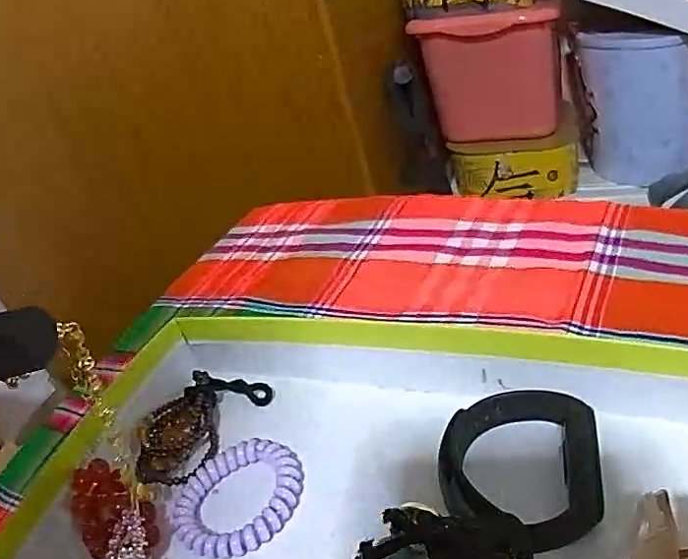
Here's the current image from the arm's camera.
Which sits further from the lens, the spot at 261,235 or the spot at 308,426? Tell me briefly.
The more distant is the spot at 261,235.

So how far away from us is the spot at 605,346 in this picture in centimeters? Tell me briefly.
Around 19.5 cm.

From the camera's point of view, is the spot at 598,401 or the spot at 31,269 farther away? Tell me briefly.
The spot at 31,269 is deeper.

